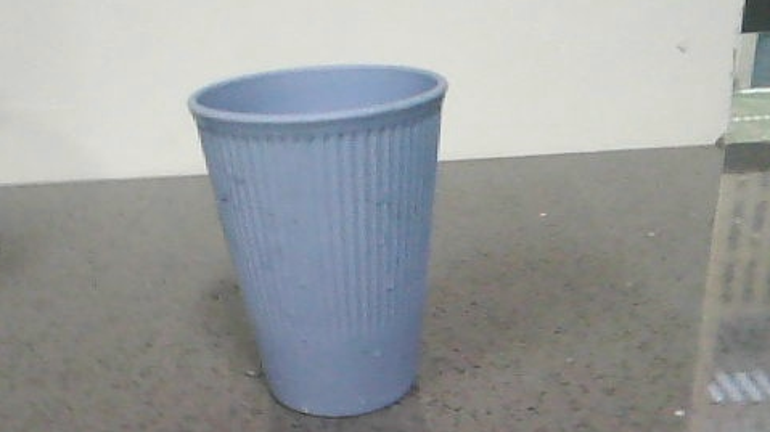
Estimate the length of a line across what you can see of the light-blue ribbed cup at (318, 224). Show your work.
True size ≈ 12.5 cm
Edge pixels: (318, 68), (318, 415)
Size in the image = 415 - 68 = 347 px
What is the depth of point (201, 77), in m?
0.543
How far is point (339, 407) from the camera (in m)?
0.269
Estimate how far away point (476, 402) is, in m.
0.275
